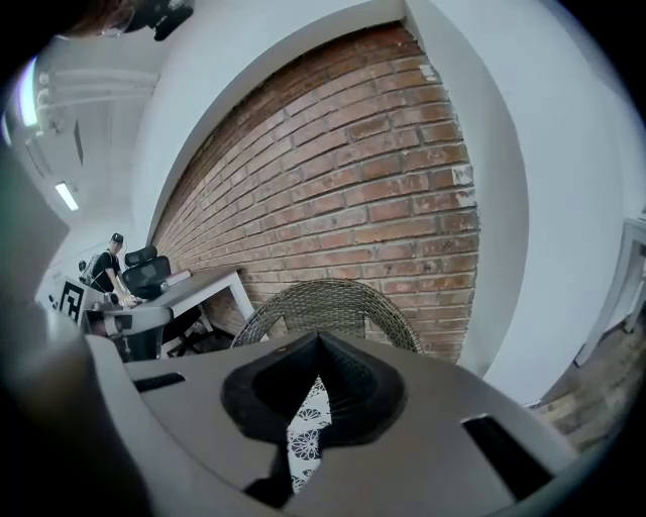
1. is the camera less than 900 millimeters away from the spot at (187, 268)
No
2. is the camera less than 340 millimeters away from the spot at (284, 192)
No
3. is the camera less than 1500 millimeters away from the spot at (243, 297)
Yes
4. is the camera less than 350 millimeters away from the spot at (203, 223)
No
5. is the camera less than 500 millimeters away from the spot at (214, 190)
No
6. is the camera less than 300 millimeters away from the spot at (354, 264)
No
